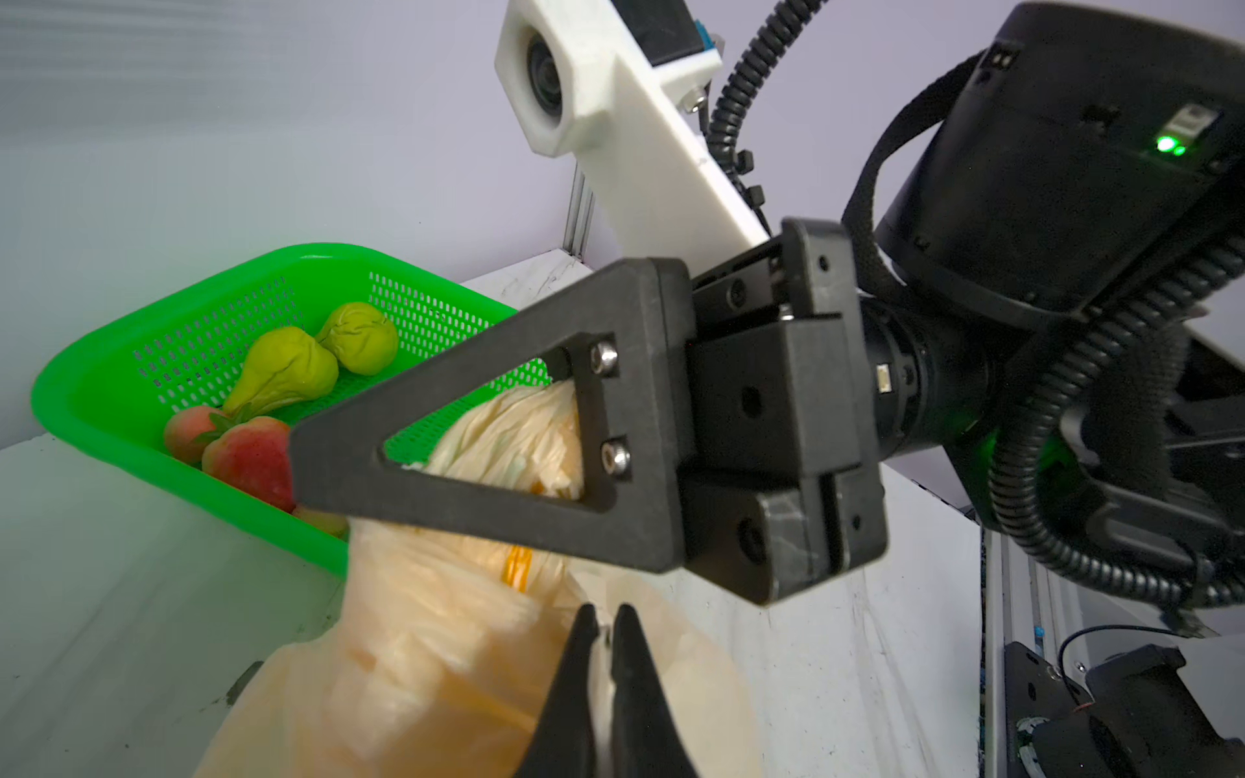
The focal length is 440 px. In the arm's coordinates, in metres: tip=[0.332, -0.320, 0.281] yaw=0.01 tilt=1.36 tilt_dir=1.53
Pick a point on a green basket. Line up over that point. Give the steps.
Green basket: at (100, 377)
Going straight down, the gripper lands: below the picture
Error right in the picture ≈ -0.316 m
Error up in the picture ≈ 0.195 m
Picture right, in the arm's axes = (cos(yaw), sin(yaw)) = (cos(0.01), sin(0.01)) = (1.000, 0.010)
Picture up, in the arm's axes = (-sin(yaw), cos(yaw)) = (-0.010, 1.000)
Move = error right * picture right + error up * picture up = -0.316 * (1.000, 0.010) + 0.195 * (-0.010, 1.000) = (-0.318, 0.192) m
Target = tip + move = (0.332, -0.320) + (-0.318, 0.192) = (0.014, -0.128) m
Distance to move = sqrt((-0.318)^2 + 0.192^2) = 0.371 m
Lined up to begin with (within 0.02 m)? 0.371 >= 0.02, so no
